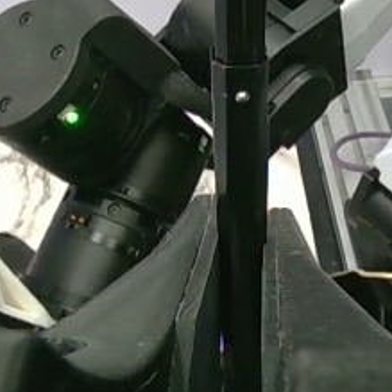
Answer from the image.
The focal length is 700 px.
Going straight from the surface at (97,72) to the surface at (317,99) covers 10.7cm.
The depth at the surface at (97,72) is 27.0cm.
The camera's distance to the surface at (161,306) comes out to 9.1cm.
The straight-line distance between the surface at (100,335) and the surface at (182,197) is 24.6cm.
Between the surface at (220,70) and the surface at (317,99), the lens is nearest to the surface at (220,70).
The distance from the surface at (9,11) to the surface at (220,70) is 20.1cm.
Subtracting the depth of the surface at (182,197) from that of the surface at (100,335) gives -24.5cm.
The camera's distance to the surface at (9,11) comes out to 28.4cm.
